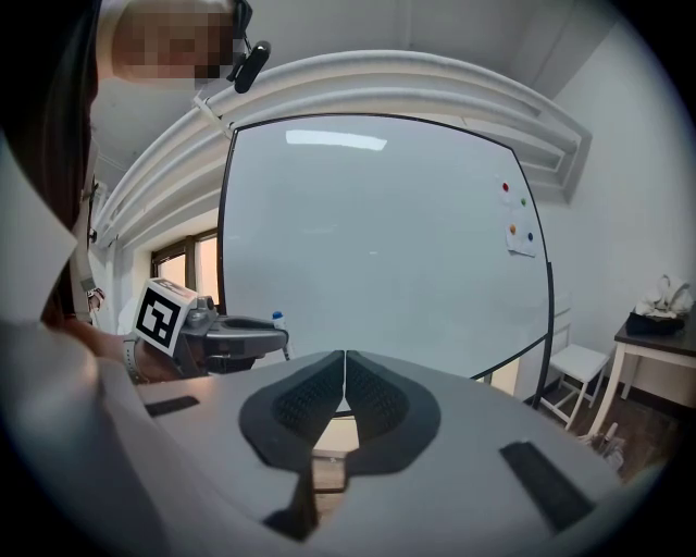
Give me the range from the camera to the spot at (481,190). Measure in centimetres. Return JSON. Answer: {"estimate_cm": 43.7}
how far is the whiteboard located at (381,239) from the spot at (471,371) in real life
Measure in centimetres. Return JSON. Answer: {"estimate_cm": 48.5}
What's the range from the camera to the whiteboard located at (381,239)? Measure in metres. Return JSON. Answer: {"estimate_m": 0.398}
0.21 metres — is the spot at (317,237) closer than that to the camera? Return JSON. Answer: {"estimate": false}
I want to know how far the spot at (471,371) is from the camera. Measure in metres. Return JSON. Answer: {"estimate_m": 0.391}
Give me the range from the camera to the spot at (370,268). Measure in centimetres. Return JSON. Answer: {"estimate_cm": 39.1}
